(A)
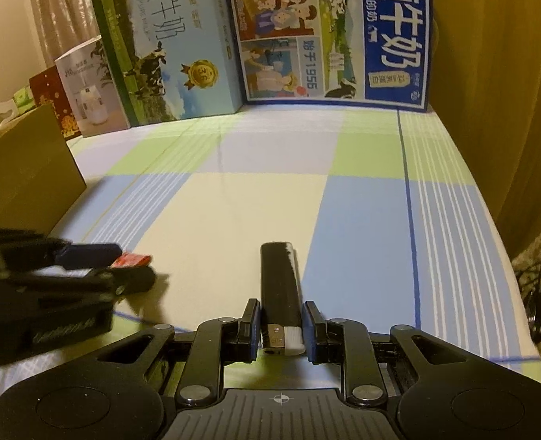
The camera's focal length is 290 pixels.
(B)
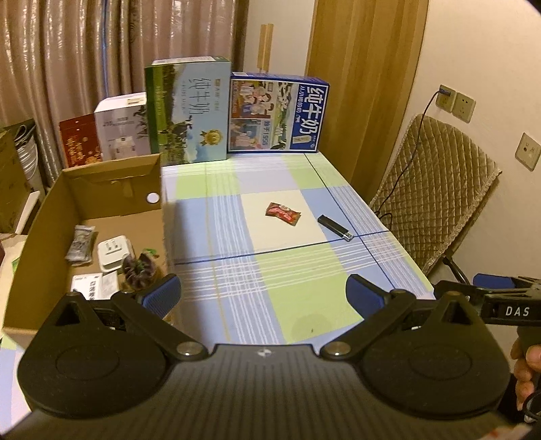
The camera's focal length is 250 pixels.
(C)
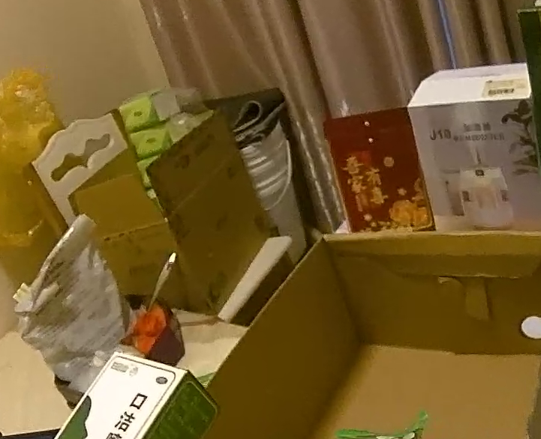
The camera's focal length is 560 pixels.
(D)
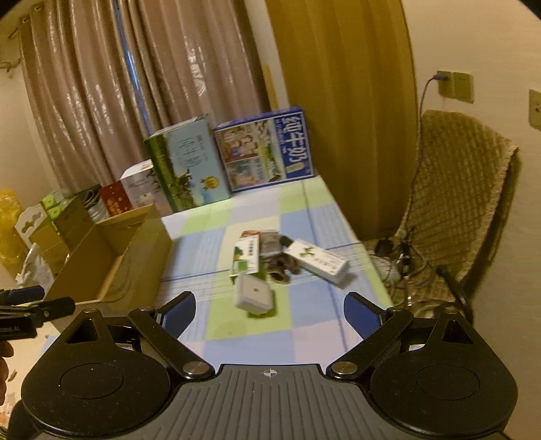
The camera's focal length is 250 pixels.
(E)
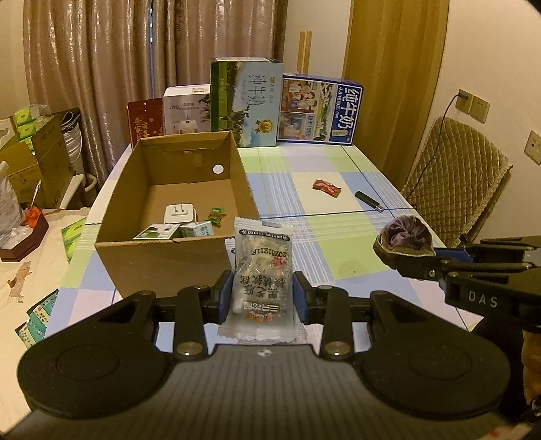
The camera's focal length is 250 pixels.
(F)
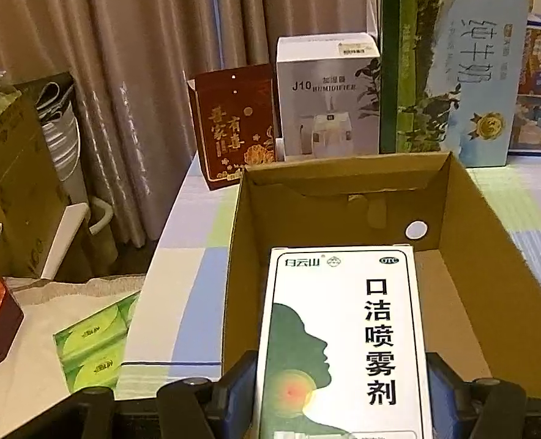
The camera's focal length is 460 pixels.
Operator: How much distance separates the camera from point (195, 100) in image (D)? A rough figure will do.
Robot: ~1415mm.
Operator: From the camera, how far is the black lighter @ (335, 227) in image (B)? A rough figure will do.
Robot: ~504mm.
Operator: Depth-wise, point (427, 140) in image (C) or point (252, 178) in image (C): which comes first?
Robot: Point (427, 140) in image (C).
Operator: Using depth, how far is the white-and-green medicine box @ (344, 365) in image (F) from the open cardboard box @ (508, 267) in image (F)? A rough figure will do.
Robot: ~242mm.
